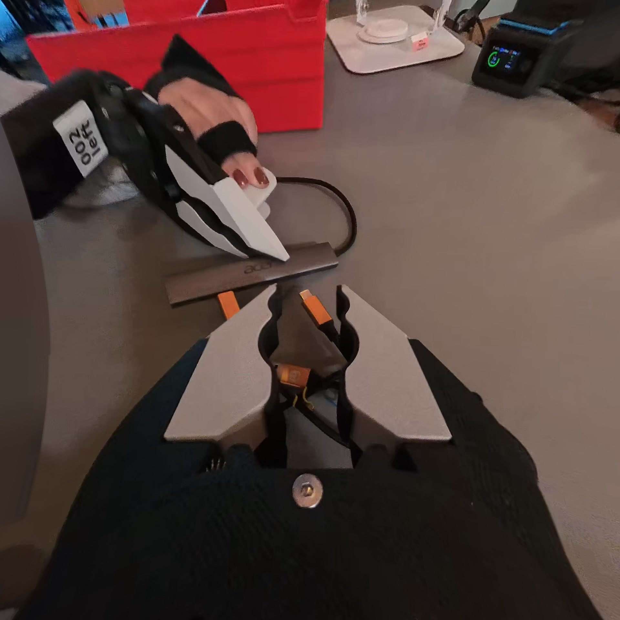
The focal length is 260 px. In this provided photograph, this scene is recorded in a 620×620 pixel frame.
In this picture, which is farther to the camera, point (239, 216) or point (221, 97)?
point (221, 97)

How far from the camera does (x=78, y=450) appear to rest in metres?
0.161

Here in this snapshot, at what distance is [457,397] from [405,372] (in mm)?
15

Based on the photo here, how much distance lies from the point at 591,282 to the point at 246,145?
0.257 m

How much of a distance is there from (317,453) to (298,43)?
1.091 feet

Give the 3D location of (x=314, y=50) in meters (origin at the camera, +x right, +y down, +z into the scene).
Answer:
(0.004, -0.237, 0.238)

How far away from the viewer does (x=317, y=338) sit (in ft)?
0.595

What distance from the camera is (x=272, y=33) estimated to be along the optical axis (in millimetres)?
227

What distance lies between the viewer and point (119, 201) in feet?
0.886

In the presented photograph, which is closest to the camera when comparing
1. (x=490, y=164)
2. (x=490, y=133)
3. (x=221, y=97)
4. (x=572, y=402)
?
(x=572, y=402)

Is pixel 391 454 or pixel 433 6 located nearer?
pixel 391 454

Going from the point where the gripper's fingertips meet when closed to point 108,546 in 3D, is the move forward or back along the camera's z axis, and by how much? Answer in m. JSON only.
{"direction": "back", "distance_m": 0.110}

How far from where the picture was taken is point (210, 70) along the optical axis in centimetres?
19.2

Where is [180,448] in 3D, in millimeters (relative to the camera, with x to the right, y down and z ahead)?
(-31, 33, 62)

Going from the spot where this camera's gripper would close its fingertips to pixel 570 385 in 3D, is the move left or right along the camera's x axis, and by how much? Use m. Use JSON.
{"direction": "right", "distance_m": 0.152}

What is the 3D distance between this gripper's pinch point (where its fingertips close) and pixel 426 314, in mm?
89

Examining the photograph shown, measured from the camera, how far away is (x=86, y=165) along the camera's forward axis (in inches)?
7.28

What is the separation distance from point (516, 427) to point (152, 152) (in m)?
0.281

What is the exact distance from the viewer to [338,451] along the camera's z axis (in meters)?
0.148

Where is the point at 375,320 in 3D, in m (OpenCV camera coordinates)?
(0.026, 0.004, 0.104)

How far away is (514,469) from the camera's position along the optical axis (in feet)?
0.186

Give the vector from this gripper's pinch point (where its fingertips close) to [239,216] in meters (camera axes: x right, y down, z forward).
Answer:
(-0.046, -0.048, 0.016)

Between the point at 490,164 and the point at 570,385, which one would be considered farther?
the point at 490,164

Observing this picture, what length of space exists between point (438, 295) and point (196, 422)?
17.7 cm

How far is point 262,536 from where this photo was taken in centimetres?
4.4

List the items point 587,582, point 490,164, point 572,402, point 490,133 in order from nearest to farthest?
point 587,582 → point 572,402 → point 490,164 → point 490,133

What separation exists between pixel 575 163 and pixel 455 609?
1.145ft
